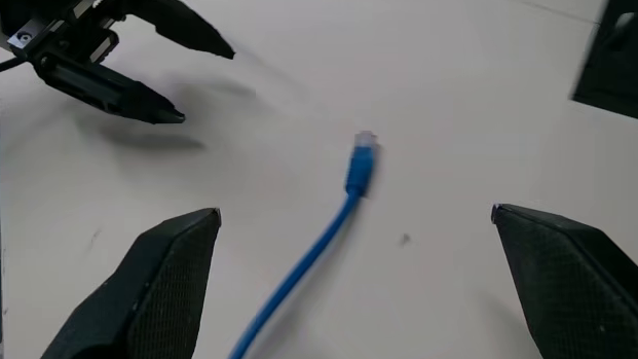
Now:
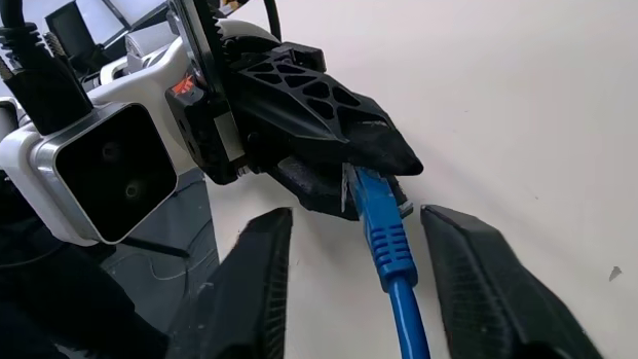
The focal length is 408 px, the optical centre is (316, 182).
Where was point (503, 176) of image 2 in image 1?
[324, 149]
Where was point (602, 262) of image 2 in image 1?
[394, 219]
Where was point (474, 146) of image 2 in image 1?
[302, 122]
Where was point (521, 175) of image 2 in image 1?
[339, 149]
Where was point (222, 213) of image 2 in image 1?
[20, 171]
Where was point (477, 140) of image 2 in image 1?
[305, 117]
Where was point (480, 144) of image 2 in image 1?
[308, 121]
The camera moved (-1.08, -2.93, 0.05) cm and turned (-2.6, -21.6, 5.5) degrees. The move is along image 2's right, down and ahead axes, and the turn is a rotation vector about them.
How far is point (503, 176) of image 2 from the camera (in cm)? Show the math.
Same point in image 1: (324, 149)
Lens distortion: small
Without the rotation = (324, 149) rotated by (2.6, 21.6, -5.5) degrees = (482, 118)
Shift in y = 118 − 176 = -58 px
Pixels from centre = 118 − 182 = -64 px
Depth = (focal length × move down − pixels from centre × move ahead) / shift = (408 × (-2.93) − (-64) × 0.05) / (-58) = (-1195.44 − (-3.2)) / (-58) = -1192.24 / (-58) = 20.6 cm
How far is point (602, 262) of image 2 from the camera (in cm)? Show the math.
Same point in image 1: (394, 219)
Lens distortion: small
Without the rotation = (394, 219) rotated by (2.6, 21.6, -5.5) degrees = (577, 188)
Shift in y = 188 − 262 = -74 px
Pixels from centre = 188 − 182 = 6 px
Depth = (focal length × move down − pixels from centre × move ahead) / shift = (408 × (-2.93) − 6 × 0.05) / (-74) = (-1195.44 − 0.3) / (-74) = -1195.74 / (-74) = 16.2 cm
